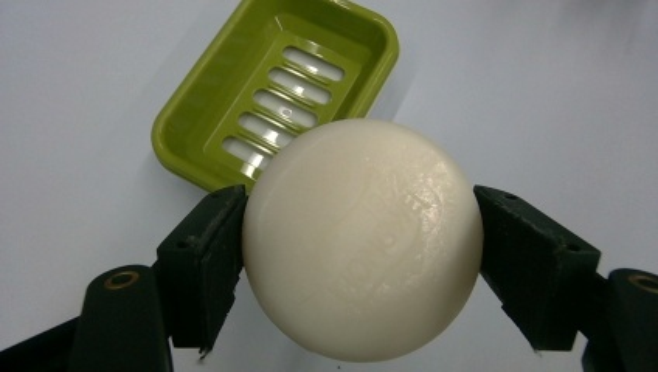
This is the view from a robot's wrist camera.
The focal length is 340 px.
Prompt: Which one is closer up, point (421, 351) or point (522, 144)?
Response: point (421, 351)

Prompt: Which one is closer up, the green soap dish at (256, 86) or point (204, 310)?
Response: point (204, 310)

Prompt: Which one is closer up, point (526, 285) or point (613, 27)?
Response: point (526, 285)

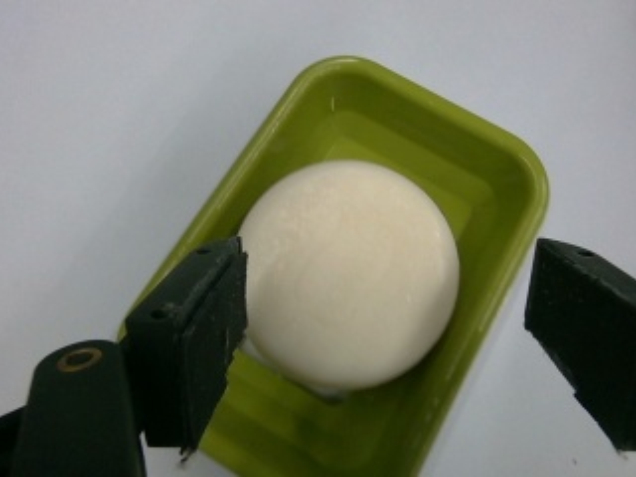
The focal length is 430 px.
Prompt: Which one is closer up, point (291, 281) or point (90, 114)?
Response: point (291, 281)

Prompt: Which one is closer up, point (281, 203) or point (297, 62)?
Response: point (281, 203)

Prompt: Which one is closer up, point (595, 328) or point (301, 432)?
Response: point (595, 328)

